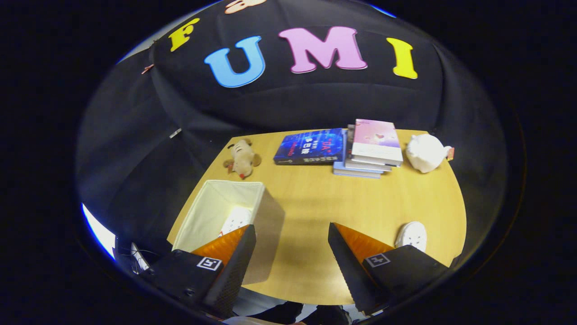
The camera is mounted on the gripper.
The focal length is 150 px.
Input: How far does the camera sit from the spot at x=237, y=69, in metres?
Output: 0.568 m
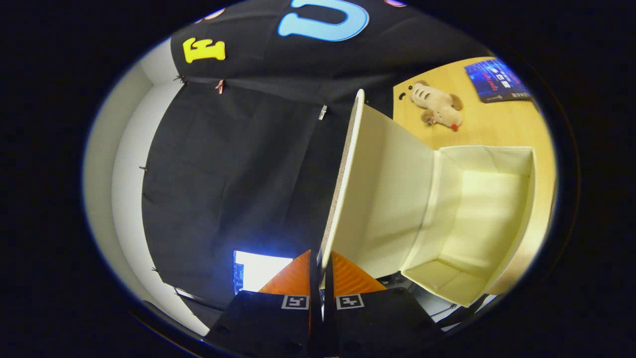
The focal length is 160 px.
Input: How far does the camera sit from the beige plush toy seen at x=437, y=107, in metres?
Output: 0.337 m
